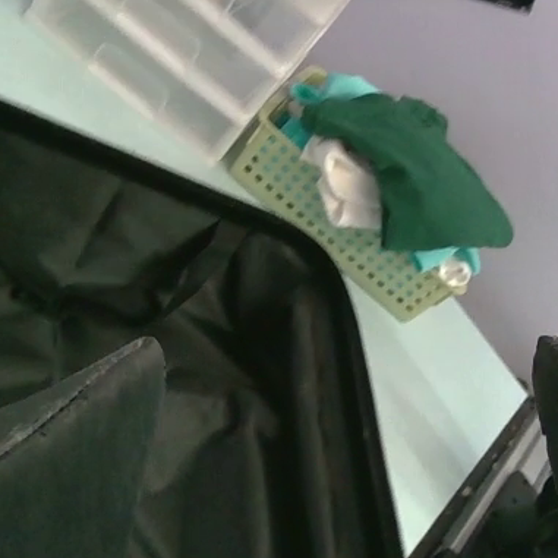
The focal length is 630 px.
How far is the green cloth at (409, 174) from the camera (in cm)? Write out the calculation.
Real size ≈ 18.1 cm
Edge pixels: (358, 96), (457, 247)
Apparent size = √((457 - 358)² + (247 - 96)²) = 181 px
Distance = focal length × real size / apparent size = 630 × 18.1 / 181 = 63.0 cm
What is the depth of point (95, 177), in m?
0.43
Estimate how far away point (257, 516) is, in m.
0.40
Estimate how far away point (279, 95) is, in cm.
66.1
